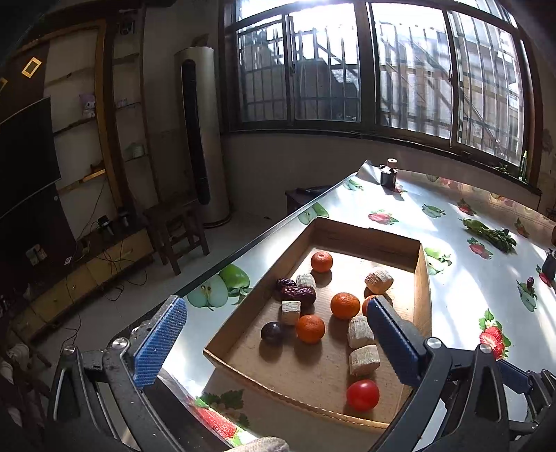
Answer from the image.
measured depth of the shallow cardboard tray @ column 368, row 236: 14 inches
measured depth of the dark plum @ column 272, row 331: 8 inches
measured depth of the red tomato @ column 362, row 395: 5 inches
measured depth of pixel column 256, row 261: 13 inches
measured depth of pixel column 288, row 143: 61 inches
